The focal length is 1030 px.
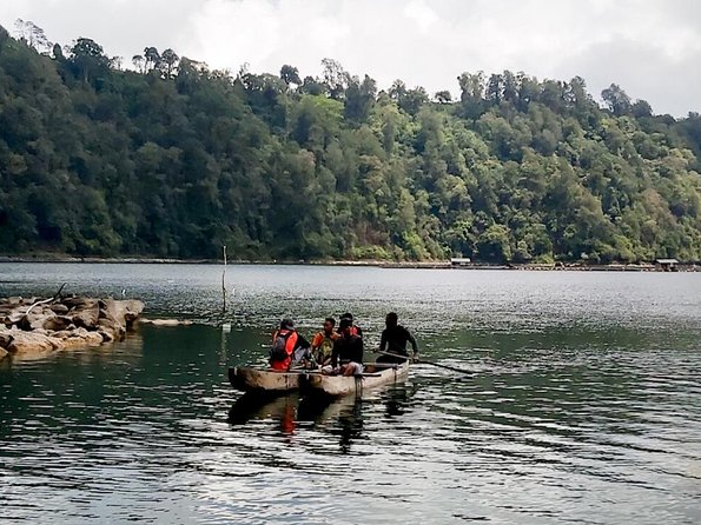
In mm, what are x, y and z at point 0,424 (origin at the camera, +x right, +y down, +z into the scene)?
(-8447, 3911, 24727)

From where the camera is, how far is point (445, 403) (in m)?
30.2

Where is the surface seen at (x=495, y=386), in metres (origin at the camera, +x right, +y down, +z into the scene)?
(4.84, 4.15, 34.30)

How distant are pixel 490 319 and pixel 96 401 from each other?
4376 centimetres

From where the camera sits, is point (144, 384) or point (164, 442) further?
point (144, 384)

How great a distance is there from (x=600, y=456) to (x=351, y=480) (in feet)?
20.2

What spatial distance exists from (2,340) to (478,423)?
21.4 metres

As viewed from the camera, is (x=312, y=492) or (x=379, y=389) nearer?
(x=312, y=492)

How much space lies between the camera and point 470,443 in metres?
23.8

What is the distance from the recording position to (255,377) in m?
28.4

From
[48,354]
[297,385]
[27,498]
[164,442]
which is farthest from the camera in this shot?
[48,354]

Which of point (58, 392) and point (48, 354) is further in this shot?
point (48, 354)

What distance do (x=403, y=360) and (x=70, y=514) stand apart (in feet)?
60.6

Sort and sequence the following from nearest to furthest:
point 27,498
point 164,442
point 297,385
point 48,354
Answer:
point 27,498 < point 164,442 < point 297,385 < point 48,354

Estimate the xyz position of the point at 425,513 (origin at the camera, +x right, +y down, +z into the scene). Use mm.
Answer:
(1292, 4310, 17584)

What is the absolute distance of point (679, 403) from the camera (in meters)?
31.1

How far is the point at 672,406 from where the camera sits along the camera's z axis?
30341mm

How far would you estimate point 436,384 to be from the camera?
1359 inches

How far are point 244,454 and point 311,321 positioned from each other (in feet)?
131

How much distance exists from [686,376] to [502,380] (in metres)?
7.75

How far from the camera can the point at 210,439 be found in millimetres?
23439

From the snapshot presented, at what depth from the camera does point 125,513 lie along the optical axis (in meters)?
17.0

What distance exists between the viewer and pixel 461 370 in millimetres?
37613
